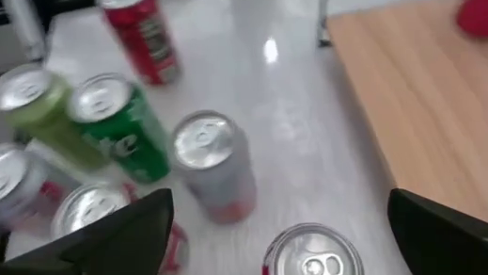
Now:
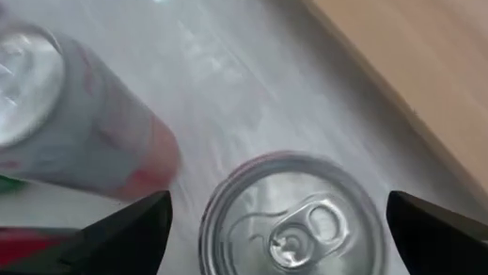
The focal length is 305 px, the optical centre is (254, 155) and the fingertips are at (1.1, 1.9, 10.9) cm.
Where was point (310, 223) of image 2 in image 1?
[326, 263]
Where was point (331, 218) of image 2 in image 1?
[336, 264]
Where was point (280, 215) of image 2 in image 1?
[313, 253]
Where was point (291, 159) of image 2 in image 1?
[328, 229]
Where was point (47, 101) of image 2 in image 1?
[224, 154]
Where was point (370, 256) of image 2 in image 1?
out of view
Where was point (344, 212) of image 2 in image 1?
[344, 264]
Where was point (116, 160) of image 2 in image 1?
[228, 192]
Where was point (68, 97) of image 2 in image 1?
[232, 157]
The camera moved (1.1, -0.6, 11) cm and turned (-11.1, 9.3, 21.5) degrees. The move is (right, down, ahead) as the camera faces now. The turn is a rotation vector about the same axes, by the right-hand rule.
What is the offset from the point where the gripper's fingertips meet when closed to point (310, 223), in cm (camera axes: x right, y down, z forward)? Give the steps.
In image 1: (326, 263)
Lens distortion: small
Without the rotation = (326, 263) rotated by (11.1, -9.3, -21.5) degrees = (296, 177)
Disparity in y = 177 − 223 = -46 px
Pixels from centre = 177 − 155 = 22 px
Depth = (focal length × move down − pixels from centre × move ahead) ÷ disparity = (305 × (-0.6) − 22 × 11) ÷ (-46) = (-183 − 242) ÷ (-46) = -425 ÷ (-46) = 9.2 cm
Right of the camera = (x − centre x) × depth ÷ focal length = (310 − 254) × 9.2 ÷ 305 = 1.7 cm
Down from the camera = (y − centre y) × depth ÷ focal length = (223 − 155) × 9.2 ÷ 305 = 2.1 cm
From the fingertips = (right, down, depth) − fingertips = (1.7, 2.1, 9.2) − (1.1, 1.9, 10.9) = (0.6, 0.2, -1.7) cm
If I closed now, would that point be between the fingertips? yes
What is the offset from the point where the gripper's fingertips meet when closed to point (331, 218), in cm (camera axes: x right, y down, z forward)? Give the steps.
In image 1: (336, 264)
Lens distortion: small
Without the rotation = (336, 264) rotated by (11.1, -9.3, -21.5) degrees = (304, 174)
Disparity in y = 174 − 218 = -44 px
Pixels from centre = 174 − 155 = 19 px
Depth = (focal length × move down − pixels from centre × move ahead) ÷ disparity = (305 × (-0.6) − 19 × 11) ÷ (-44) = (-183 − 209) ÷ (-44) = -392 ÷ (-44) = 8.9 cm
Right of the camera = (x − centre x) × depth ÷ focal length = (331 − 254) × 8.9 ÷ 305 = 2.2 cm
Down from the camera = (y − centre y) × depth ÷ focal length = (218 − 155) × 8.9 ÷ 305 = 1.8 cm
From the fingertips = (right, down, depth) − fingertips = (2.2, 1.8, 8.9) − (1.1, 1.9, 10.9) = (1.1, -0.1, -2.0) cm
If I closed now, would that point be between the fingertips? yes
